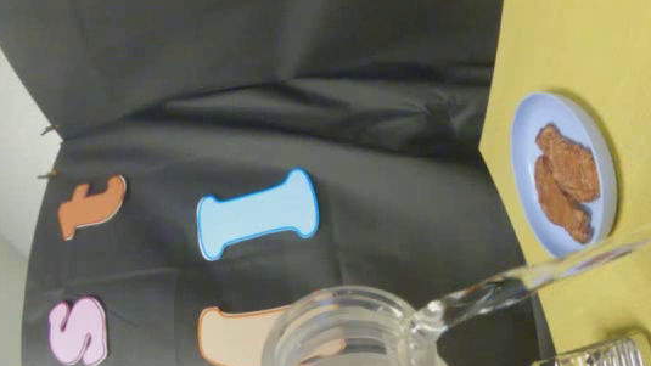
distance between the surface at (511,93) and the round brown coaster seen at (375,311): not found
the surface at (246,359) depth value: 25 inches
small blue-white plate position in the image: (562,172)
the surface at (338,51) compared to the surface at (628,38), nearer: the surface at (628,38)
